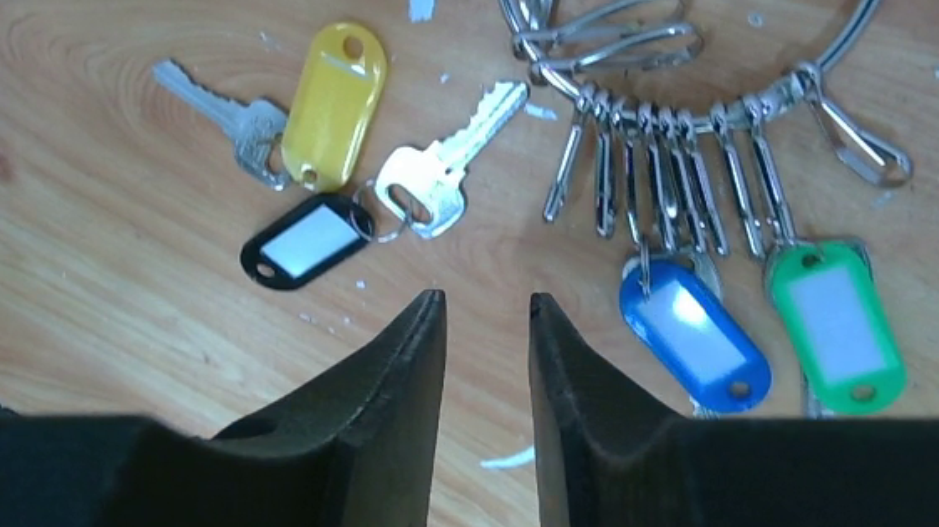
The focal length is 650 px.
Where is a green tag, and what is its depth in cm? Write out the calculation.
Position in the image: (837, 318)
Opposite edges: (793, 342), (883, 311)
Apparent size = √((883 - 793)² + (342 - 311)²) = 95 px
Real size ≈ 2.2 cm
Distance from the camera = focal length · real size / apparent size = 650 · 2.2 / 95 = 15.1 cm
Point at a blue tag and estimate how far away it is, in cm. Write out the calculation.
Position in the image: (695, 330)
Opposite edges: (628, 259), (754, 407)
Apparent size = √((754 - 628)² + (407 - 259)²) = 194 px
Real size ≈ 5.2 cm
Distance from the camera = focal length · real size / apparent size = 650 · 5.2 / 194 = 17.4 cm
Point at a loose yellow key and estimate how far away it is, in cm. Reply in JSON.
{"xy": [332, 102], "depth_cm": 17.7}
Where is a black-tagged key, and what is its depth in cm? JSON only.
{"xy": [437, 169], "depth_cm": 17.8}
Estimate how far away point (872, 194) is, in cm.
15.0
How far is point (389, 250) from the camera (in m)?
0.192
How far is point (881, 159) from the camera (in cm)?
14.6
